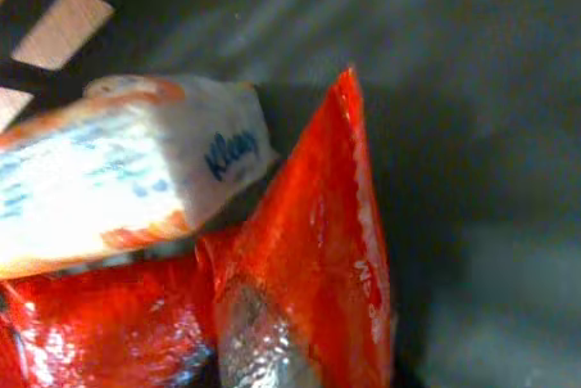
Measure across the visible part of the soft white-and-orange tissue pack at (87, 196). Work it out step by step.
Actual span ≈ 2.8 cm
Opposite edges: (58, 109), (107, 256)
Apparent span = √((107 - 58)² + (256 - 109)²) = 155 px
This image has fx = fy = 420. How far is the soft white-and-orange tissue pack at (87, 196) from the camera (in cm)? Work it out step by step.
Depth = focal length · actual span / apparent span = 420 · 2.8 / 155 = 7.6 cm
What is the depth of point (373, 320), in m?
0.065
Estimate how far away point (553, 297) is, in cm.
10.2
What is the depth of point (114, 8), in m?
0.106
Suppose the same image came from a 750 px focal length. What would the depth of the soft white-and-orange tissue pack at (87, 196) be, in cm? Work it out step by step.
Depth = focal length · actual span / apparent span = 750 · 2.8 / 155 = 13.5 cm
